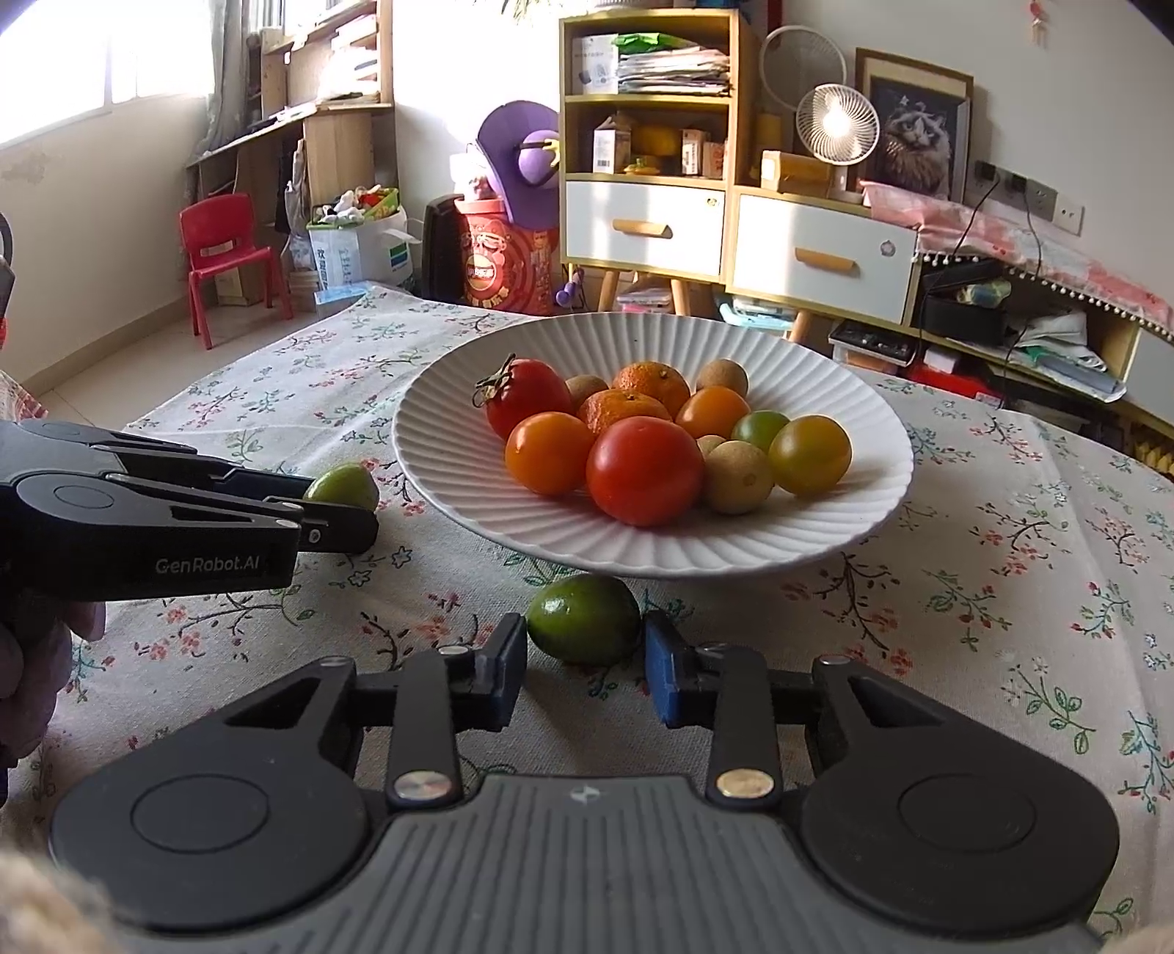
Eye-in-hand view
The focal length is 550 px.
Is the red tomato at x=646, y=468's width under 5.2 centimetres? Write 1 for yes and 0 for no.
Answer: 1
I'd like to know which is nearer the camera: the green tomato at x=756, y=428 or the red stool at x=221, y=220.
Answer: the green tomato
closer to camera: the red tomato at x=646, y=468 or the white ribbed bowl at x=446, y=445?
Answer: the red tomato
